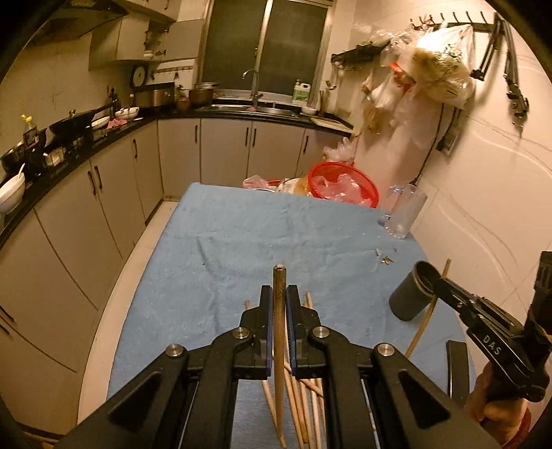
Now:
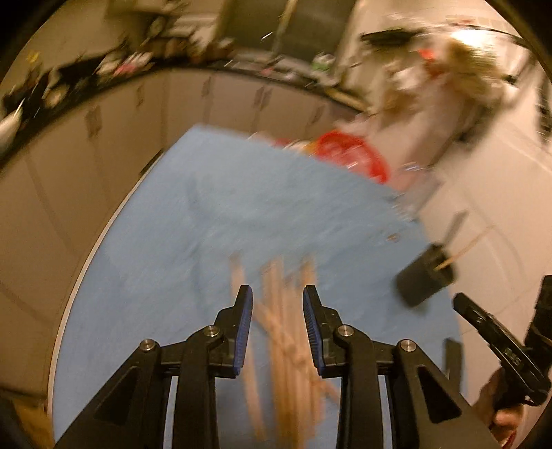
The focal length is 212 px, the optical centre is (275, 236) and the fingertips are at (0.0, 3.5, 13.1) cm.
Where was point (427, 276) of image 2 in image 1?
[417, 290]
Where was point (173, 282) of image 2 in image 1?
[198, 332]
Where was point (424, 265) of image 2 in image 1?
[414, 280]
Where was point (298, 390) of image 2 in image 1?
[305, 401]
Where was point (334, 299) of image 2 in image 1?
[336, 325]
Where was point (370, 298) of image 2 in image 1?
[369, 319]
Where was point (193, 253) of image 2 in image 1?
[212, 305]
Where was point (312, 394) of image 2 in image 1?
[319, 405]
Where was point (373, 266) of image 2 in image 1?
[369, 290]
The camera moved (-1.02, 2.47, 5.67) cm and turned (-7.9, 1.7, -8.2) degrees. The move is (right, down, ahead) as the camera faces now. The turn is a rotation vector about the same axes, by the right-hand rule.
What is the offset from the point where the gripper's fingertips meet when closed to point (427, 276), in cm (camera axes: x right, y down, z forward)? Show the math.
In image 1: (417, 290)
Lens distortion: too large to triangulate
Depth by eye ≈ 25.2 cm
Right of the camera ≈ 22.7 cm
Down from the camera ≈ 6.0 cm
From the fingertips = (right, down, depth) - fingertips = (22.7, 6.0, 25.2) - (0.0, 3.5, 13.1) = (22.7, 2.5, 12.1) cm
Would closing now pinch that exact spot? no
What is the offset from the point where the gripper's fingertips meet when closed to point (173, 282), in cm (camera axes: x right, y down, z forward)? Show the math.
In image 1: (198, 332)
Lens distortion: too large to triangulate
Depth by eye ≈ 22.4 cm
Right of the camera ≈ -11.9 cm
Down from the camera ≈ 5.4 cm
From the fingertips = (right, down, depth) - fingertips = (-11.9, 5.4, 22.4) - (0.0, 3.5, 13.1) = (-11.9, 1.9, 9.3) cm
Would closing now pinch that exact spot? no
